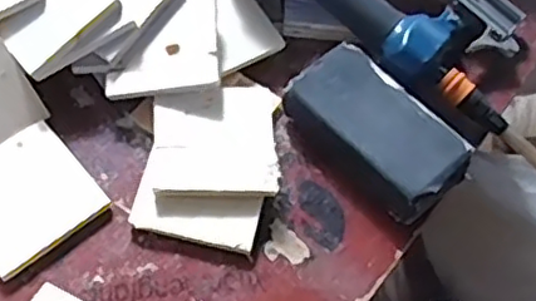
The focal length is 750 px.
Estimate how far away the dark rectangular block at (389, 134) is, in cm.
58.3
